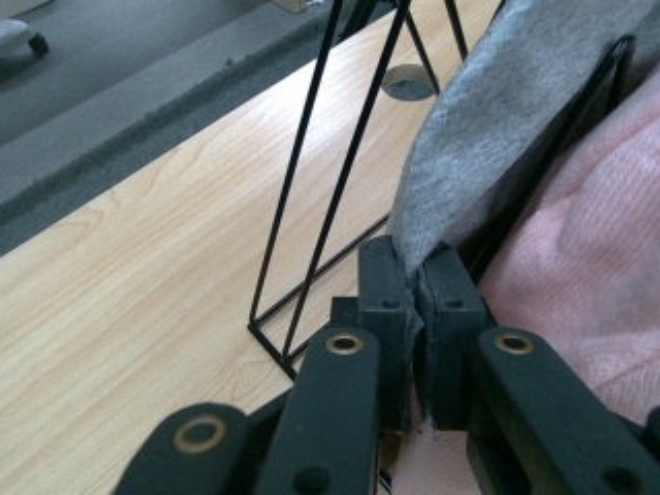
[INFO] the spot at pixel column 562, row 36 depth from viewpoint (centimeters): 9.3
[INFO] camera-nearest of the spot at pixel column 143, row 133 and the spot at pixel column 496, row 97: spot at pixel column 496, row 97
[INFO] depth margin the spot at pixel column 343, row 242 over the spot at pixel column 566, row 176 (centimeters): 19.4
[INFO] the spot at pixel column 555, row 308 depth (centimeters): 11.5
[INFO] the spot at pixel column 205, row 271 distance from viewpoint (centimeters): 28.8
